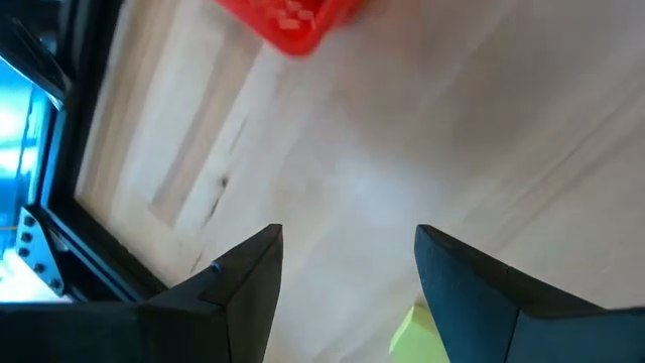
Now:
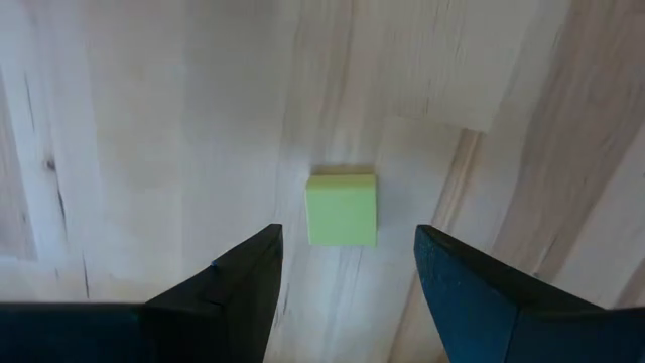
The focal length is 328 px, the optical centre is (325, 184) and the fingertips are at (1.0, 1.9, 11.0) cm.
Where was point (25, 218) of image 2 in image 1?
[183, 200]
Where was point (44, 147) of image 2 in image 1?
[228, 167]
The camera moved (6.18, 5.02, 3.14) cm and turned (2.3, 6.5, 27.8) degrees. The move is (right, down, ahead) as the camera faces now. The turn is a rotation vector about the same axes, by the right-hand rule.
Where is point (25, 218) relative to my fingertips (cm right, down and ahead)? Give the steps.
In image 1: (183, 200)
Lens distortion: small
With the camera's turn undone = (183, 200) rotated by (-2.3, -6.5, -27.8) degrees = (166, 292)
Parallax in x = 166 - 25 = 141 px
Pixels from centre = 166 - 325 = -159 px
Depth = (focal length * move right - pixels from centre * move ahead) / parallax = (328 * 6.18 - (-159) * 3.14) / 141 = (2027.04 - (-499.26)) / 141 = 2526.3 / 141 = 17.9 cm
Right of the camera ≈ -16.6 cm
Down from the camera ≈ 1.9 cm
Offset = (right, down, depth) - fingertips = (-16.6, 1.9, 17.9) - (1.0, 1.9, 11.0) = (-17.6, 0.0, 6.9) cm
Would the fingertips close on that exact spot? no
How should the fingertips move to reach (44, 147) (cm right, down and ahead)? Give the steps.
In image 1: (228, 167)
Lens distortion: small
With the camera's turn undone = (228, 167) rotated by (-2.3, -6.5, -27.8) degrees = (194, 238)
Parallax in x = 194 - 44 = 150 px
Pixels from centre = 194 - 325 = -131 px
Depth = (focal length * move right - pixels from centre * move ahead) / parallax = (328 * 6.18 - (-131) * 3.14) / 150 = (2027.04 - (-411.34)) / 150 = 2438.38 / 150 = 16.3 cm
Right of the camera ≈ -14.2 cm
Down from the camera ≈ -1.9 cm
Offset = (right, down, depth) - fingertips = (-14.2, -1.9, 16.3) - (1.0, 1.9, 11.0) = (-15.2, -3.8, 5.3) cm
Would the fingertips close on that exact spot? no
